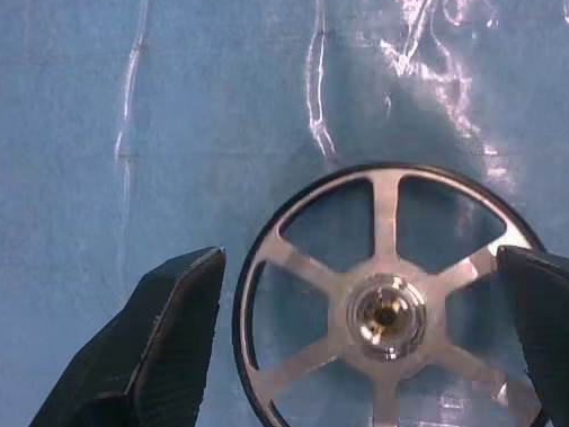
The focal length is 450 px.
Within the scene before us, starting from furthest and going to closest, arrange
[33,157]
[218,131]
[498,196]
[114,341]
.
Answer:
[33,157], [218,131], [498,196], [114,341]

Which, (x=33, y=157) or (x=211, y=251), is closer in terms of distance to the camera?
(x=211, y=251)

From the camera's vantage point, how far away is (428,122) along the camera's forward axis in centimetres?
13.0

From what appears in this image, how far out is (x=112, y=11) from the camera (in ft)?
0.51

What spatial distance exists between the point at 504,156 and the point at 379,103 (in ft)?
0.13

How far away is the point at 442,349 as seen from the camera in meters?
0.10

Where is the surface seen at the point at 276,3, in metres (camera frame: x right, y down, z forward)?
(-0.002, -0.066, 0.140)

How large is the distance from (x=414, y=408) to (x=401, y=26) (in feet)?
0.38

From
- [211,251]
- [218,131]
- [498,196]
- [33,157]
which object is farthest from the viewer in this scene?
[33,157]

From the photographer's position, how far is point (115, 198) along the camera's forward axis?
6.37 inches

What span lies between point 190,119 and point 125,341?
9.9cm

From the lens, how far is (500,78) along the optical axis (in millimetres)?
124

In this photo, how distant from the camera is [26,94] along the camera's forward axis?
0.17m

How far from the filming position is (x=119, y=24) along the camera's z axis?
0.512 feet

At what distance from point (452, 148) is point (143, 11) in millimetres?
112

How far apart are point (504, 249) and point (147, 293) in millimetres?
73

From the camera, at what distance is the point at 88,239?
16.7cm

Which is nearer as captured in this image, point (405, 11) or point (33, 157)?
point (405, 11)

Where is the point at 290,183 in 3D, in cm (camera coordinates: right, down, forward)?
(0.2, -1.0, 14.3)

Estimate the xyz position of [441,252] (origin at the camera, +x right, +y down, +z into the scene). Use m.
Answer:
(0.046, 0.012, 0.127)

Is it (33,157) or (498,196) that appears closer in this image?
(498,196)

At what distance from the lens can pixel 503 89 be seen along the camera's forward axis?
0.12m
